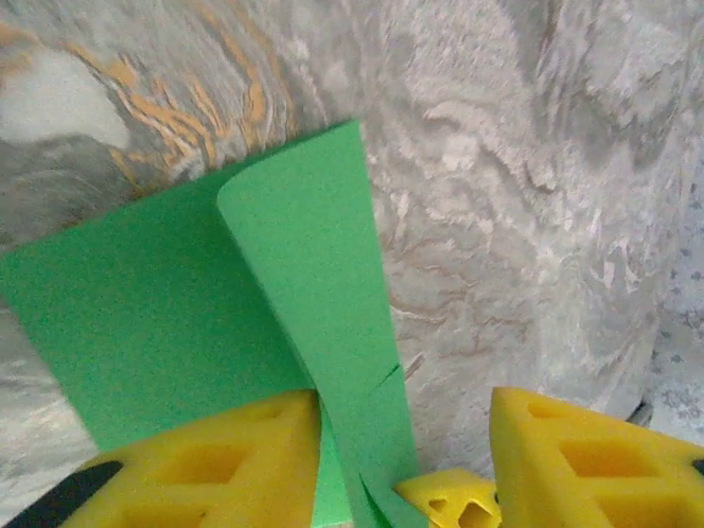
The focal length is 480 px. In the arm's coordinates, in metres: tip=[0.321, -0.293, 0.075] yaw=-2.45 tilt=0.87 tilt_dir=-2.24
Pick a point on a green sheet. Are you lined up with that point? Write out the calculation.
Green sheet: at (229, 290)
Going straight down, the gripper lands at: (249, 330)
Error right in the image ~ -0.005 m
Error up in the image ~ 0.013 m
Image right, in the arm's axes = (cos(yaw), sin(yaw)) = (cos(-2.45), sin(-2.45)) = (-0.770, -0.638)
Image up, in the arm's axes = (-sin(yaw), cos(yaw)) = (0.638, -0.770)
Move = error right * image right + error up * image up = -0.005 * (-0.770, -0.638) + 0.013 * (0.638, -0.770) = (0.012, -0.007) m
Target = tip + move = (0.321, -0.293) + (0.012, -0.007) = (0.333, -0.300) m
Length of the move = sqrt(0.012**2 + (-0.007)**2) = 0.014 m
Lined up (within 0.02 m)? 0.014 < 0.02, so yes
